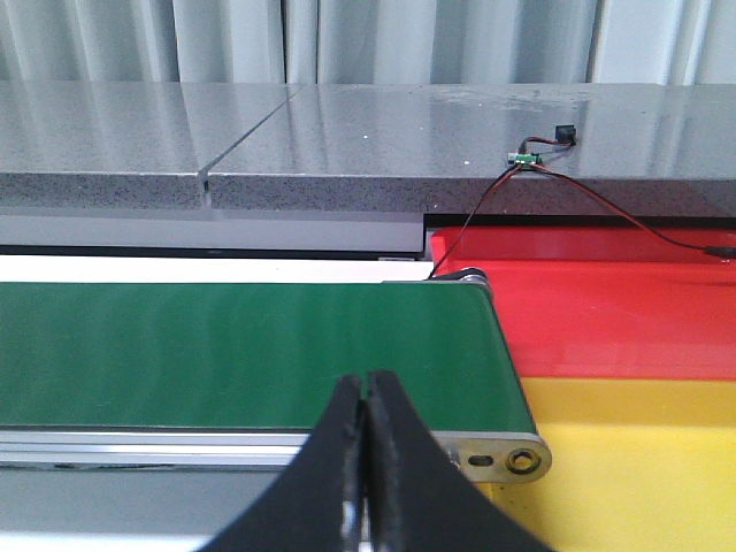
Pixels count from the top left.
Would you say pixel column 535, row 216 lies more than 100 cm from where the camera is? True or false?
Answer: False.
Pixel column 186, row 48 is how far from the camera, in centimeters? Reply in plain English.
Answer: From the lens, pixel column 186, row 48 is about 106.1 cm away.
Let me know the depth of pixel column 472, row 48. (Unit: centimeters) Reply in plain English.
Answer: Relative to the camera, pixel column 472, row 48 sits at a depth of 105.6 cm.
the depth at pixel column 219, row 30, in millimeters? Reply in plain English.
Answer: Relative to the camera, pixel column 219, row 30 sits at a depth of 1064 mm.
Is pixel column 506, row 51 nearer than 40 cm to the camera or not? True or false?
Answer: False.
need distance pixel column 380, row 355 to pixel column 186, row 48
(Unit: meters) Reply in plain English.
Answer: From pixel column 380, row 355 to pixel column 186, row 48 it is 0.927 m.
